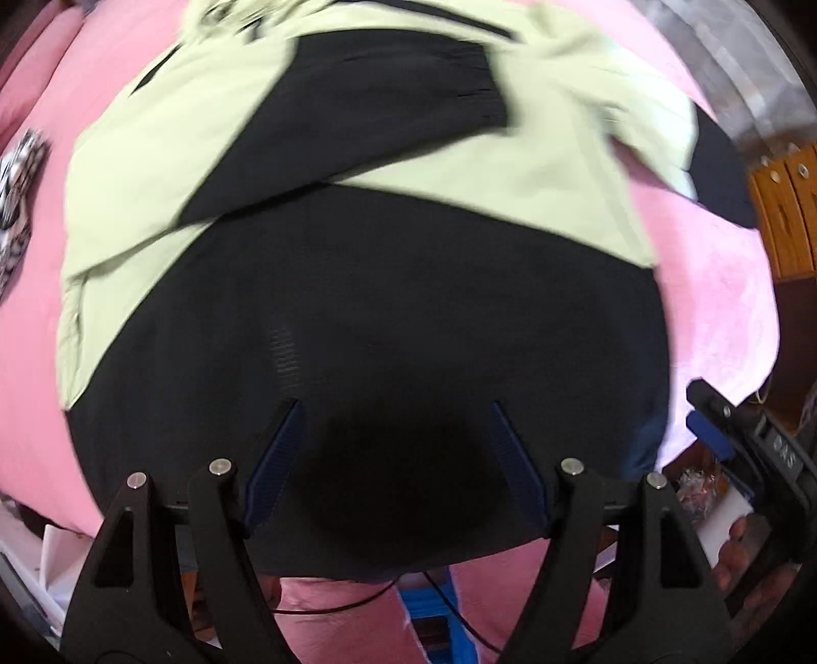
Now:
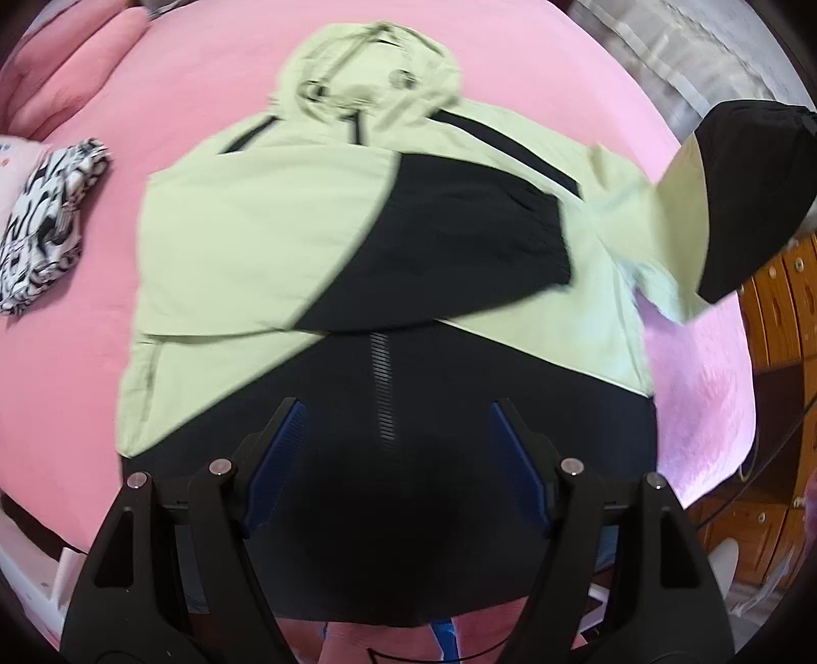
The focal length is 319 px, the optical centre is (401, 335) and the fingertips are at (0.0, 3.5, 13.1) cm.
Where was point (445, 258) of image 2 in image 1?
[341, 115]
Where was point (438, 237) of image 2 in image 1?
[334, 97]
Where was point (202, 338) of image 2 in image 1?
[110, 263]
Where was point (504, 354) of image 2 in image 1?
[433, 214]
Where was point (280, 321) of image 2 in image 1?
[167, 220]
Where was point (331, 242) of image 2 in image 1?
[218, 132]
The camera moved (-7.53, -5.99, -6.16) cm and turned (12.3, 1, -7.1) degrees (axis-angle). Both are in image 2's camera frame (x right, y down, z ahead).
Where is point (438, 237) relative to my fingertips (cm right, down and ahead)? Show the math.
Same point in image 1: (334, 97)
Lens distortion: too large to triangulate
Depth by eye: about 30.7 cm
Right of the camera: about 3.7 cm
Down from the camera: about -9.8 cm
Offset = (right, down, depth) - fingertips = (3.7, -9.8, 30.7) - (0.0, 3.5, 13.1) = (3.7, -13.3, 17.6) cm
Between the fingers? no
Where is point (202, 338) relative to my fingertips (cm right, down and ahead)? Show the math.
Same point in image 1: (110, 263)
Lens distortion: too large to triangulate
Depth by eye: about 27.1 cm
Right of the camera: about -19.6 cm
Down from the camera: about 0.3 cm
Offset = (right, down, depth) - fingertips = (-19.6, 0.3, 27.1) - (0.0, 3.5, 13.1) = (-19.6, -3.2, 14.0) cm
Between the fingers? no
